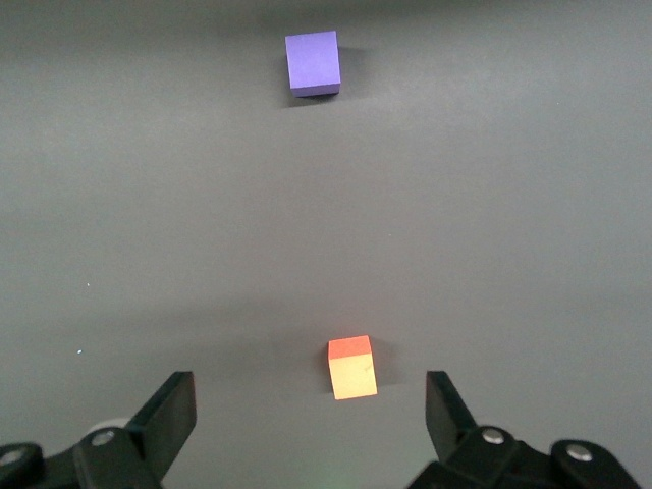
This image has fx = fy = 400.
Side to side, the width of the purple block is about 60 millimetres.
Looking through the camera, the purple block is about 472 millimetres away.
